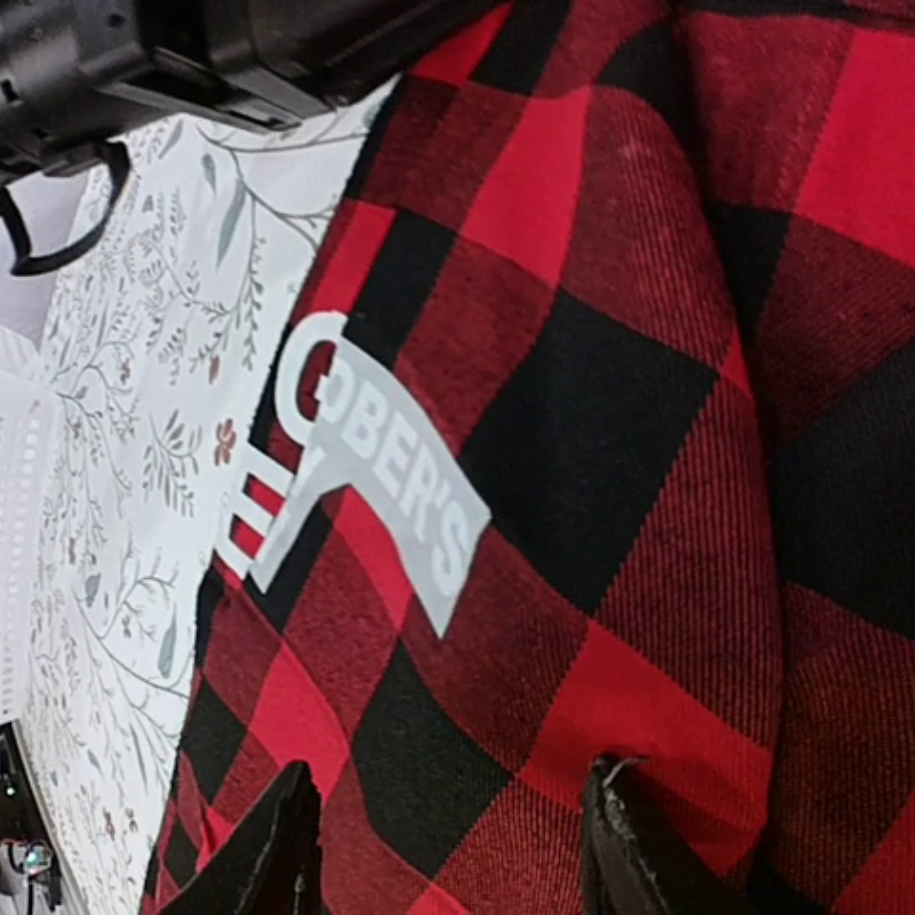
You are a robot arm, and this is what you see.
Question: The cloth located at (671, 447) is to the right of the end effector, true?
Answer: yep

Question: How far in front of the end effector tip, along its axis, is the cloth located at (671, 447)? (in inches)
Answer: about 0.4 in

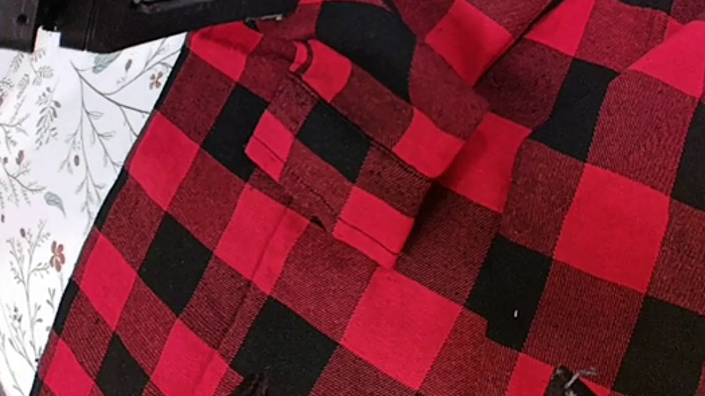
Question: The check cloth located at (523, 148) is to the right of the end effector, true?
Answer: yep

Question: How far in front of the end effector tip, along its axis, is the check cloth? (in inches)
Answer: about 4.0 in

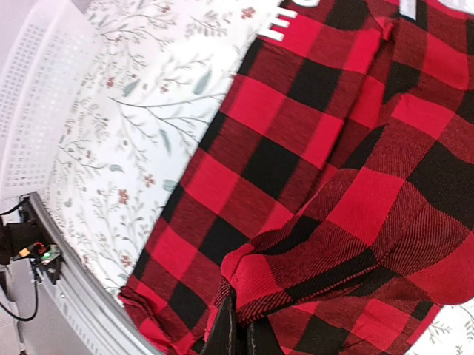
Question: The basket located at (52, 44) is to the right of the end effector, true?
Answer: nope

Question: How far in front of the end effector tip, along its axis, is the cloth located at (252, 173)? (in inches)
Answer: about 4.9 in

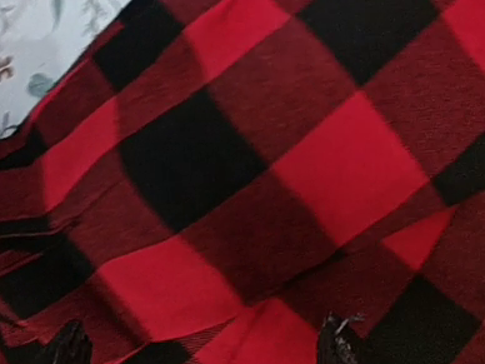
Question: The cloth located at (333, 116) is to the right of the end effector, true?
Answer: yep

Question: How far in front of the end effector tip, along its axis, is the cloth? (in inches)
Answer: about 2.2 in

